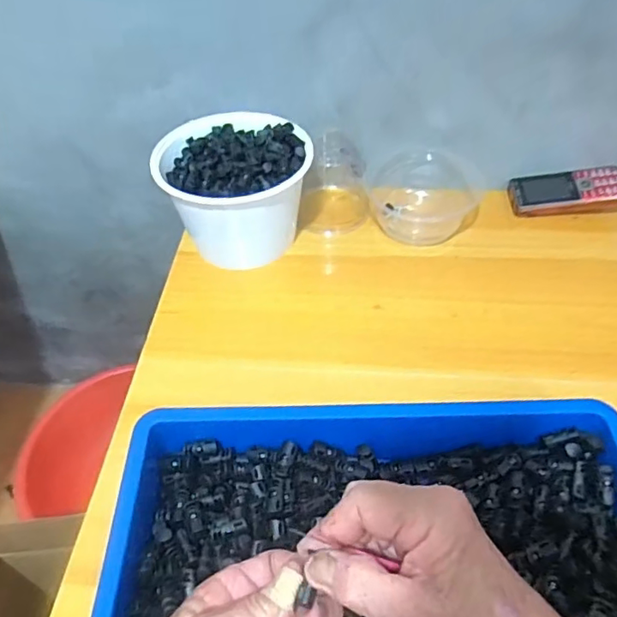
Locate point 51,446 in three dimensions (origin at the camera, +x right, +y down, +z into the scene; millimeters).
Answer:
(-425, 229, 915)

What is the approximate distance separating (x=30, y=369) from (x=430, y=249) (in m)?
0.87

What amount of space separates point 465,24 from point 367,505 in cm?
51.5

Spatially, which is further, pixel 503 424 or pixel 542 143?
pixel 542 143

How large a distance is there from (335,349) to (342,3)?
0.35 meters

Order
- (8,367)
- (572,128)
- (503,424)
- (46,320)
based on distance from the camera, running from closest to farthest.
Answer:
(503,424), (572,128), (46,320), (8,367)

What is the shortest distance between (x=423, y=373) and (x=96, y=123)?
50.3cm

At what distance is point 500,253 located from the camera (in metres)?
0.64

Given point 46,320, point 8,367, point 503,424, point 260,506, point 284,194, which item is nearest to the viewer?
point 260,506

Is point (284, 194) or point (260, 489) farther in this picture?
point (284, 194)

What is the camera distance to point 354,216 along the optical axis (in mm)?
694

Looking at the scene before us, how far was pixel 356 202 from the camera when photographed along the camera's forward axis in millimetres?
706

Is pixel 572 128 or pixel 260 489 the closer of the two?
pixel 260 489

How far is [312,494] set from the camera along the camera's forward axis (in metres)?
0.41

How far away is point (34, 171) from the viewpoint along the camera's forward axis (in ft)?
2.44

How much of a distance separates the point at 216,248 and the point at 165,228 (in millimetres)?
222

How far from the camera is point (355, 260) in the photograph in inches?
24.97

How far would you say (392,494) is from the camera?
0.919ft

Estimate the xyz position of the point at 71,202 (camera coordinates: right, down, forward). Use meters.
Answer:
(-0.333, -0.149, 0.777)

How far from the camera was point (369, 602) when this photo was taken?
10.27 inches

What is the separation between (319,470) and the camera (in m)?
0.42

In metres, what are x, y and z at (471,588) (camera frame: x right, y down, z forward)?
(0.076, 0.130, 0.257)

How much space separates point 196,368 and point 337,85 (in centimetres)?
34.8
